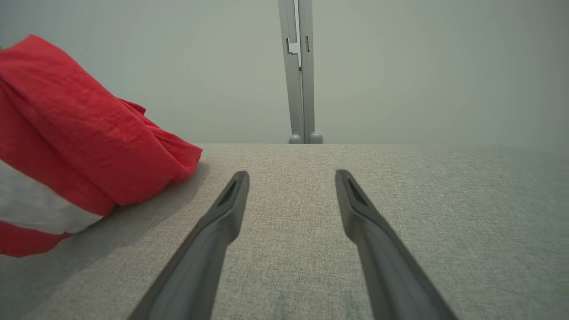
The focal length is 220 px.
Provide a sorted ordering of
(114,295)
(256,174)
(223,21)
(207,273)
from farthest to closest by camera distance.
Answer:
(223,21)
(256,174)
(114,295)
(207,273)

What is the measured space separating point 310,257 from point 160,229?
0.141 meters

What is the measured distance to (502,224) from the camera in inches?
7.17

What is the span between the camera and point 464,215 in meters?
0.193

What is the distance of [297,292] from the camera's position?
0.485ft

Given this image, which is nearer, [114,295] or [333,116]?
[114,295]

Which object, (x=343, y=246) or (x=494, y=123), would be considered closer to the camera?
(x=343, y=246)

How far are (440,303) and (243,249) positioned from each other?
0.151 meters

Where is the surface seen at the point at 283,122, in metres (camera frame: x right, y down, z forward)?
(-0.002, -0.095, 0.596)

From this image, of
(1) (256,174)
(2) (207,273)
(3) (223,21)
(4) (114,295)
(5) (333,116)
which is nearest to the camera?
(2) (207,273)

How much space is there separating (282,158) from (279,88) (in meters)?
0.300

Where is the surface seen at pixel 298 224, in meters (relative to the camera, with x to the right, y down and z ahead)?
(0.012, 0.059, 0.196)

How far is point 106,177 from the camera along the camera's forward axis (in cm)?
19.4

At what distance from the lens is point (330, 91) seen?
538mm

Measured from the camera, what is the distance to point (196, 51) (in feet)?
1.711

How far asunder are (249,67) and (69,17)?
0.463 metres

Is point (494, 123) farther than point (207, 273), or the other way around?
point (494, 123)

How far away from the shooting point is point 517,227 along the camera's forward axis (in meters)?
0.178

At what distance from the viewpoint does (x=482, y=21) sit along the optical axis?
41.4cm

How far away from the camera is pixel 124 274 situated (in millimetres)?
169

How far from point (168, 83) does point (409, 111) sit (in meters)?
0.618

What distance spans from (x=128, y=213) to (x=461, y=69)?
64.9 centimetres

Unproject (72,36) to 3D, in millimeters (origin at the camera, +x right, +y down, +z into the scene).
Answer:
(-542, -311, 533)
